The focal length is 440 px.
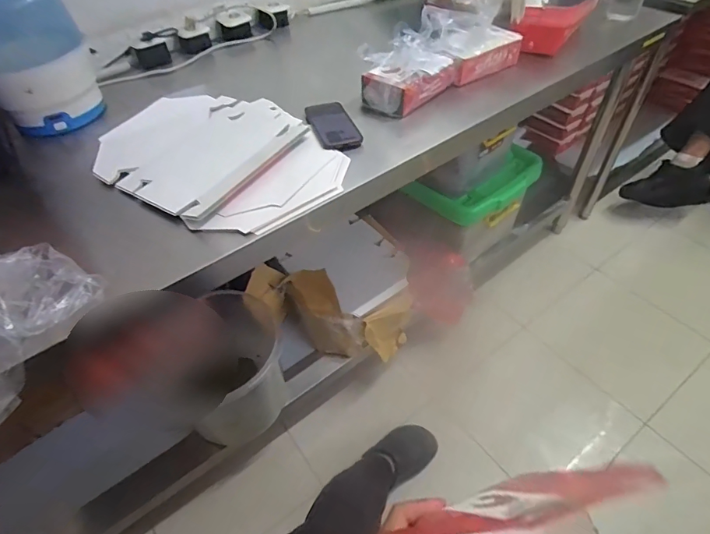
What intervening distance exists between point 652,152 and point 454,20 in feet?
4.597

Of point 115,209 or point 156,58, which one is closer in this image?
point 115,209

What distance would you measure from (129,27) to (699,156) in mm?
1885

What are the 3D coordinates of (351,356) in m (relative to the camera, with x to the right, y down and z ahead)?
(-0.012, 0.247, 1.239)

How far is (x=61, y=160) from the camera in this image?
88.1cm

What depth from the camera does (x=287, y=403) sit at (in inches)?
45.38

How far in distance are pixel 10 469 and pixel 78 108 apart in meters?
0.847

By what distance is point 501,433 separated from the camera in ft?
4.590

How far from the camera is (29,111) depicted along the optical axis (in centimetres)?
83.3

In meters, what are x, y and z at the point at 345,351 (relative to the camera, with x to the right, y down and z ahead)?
(-0.029, 0.231, 1.233)

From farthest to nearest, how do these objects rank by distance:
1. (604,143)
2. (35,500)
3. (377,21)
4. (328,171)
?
(604,143), (377,21), (35,500), (328,171)

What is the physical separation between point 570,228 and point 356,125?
121.0 centimetres

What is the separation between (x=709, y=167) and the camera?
169.1 centimetres

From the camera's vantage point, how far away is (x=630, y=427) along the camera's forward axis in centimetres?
129.6

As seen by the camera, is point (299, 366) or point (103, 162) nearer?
point (103, 162)

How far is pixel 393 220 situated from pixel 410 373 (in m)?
0.492

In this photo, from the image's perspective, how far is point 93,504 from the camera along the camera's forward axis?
3.268 ft

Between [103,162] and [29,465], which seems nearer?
[103,162]

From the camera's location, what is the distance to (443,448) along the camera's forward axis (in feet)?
4.580

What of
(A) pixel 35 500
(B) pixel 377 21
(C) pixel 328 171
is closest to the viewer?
(C) pixel 328 171

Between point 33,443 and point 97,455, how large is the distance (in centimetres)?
16.3

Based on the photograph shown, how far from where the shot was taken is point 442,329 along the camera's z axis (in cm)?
142.7

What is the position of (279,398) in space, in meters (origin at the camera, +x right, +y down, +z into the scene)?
(-0.197, 0.337, 1.146)
